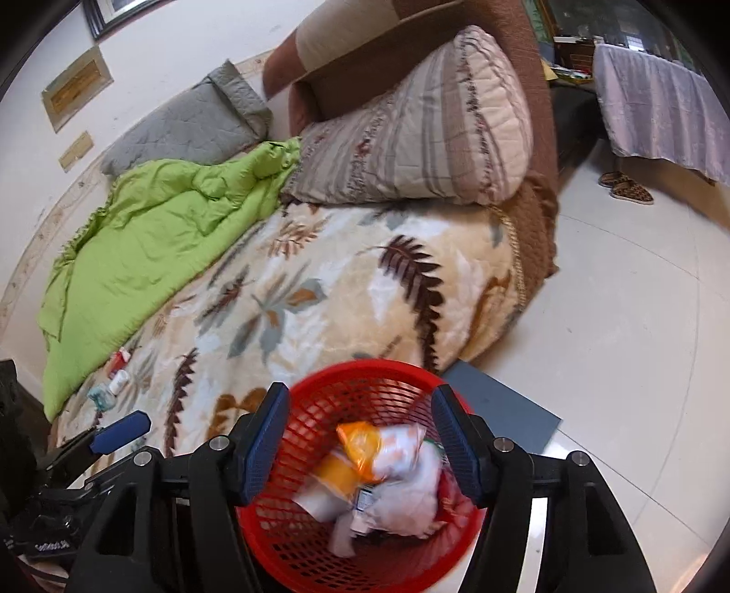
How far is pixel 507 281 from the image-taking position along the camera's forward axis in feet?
1.239

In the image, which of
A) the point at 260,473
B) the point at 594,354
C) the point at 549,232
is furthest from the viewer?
the point at 594,354

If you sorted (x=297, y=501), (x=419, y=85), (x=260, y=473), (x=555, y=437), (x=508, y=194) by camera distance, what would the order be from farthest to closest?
(x=555, y=437) → (x=419, y=85) → (x=508, y=194) → (x=297, y=501) → (x=260, y=473)

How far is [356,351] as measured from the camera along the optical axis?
28.9 cm

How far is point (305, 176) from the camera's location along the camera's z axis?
60.7cm

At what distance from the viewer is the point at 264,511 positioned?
0.650 feet

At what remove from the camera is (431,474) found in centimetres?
22.8

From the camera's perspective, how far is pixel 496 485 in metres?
0.061

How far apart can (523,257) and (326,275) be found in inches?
11.87

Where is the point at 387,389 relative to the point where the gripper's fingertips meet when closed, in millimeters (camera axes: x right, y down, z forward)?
(24, 31, 123)

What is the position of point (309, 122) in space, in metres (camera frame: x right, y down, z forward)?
(-0.174, -0.662, 0.785)

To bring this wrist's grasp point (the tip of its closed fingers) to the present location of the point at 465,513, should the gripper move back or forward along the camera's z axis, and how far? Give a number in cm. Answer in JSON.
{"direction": "forward", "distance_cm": 2.8}

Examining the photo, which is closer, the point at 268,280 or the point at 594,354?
the point at 268,280

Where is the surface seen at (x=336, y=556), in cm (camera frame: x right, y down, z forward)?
(-2.4, 24.1, 20.3)

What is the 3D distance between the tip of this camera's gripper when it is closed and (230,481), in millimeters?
77

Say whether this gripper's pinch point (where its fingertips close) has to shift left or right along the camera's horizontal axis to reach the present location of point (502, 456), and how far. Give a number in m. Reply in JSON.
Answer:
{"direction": "right", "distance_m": 0.041}

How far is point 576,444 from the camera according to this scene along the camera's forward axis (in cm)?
42.0

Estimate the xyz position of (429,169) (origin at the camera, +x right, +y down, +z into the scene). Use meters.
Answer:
(0.092, -0.193, 0.326)

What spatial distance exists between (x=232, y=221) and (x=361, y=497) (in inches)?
27.39

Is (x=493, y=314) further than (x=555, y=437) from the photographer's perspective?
No

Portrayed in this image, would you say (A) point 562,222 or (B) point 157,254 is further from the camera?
(A) point 562,222

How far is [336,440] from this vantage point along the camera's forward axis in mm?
275

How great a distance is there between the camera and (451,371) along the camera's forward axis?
396 mm

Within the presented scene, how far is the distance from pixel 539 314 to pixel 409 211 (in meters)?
0.529

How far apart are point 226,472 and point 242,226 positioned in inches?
28.37

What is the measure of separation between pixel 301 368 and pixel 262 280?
217mm

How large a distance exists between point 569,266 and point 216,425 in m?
1.006
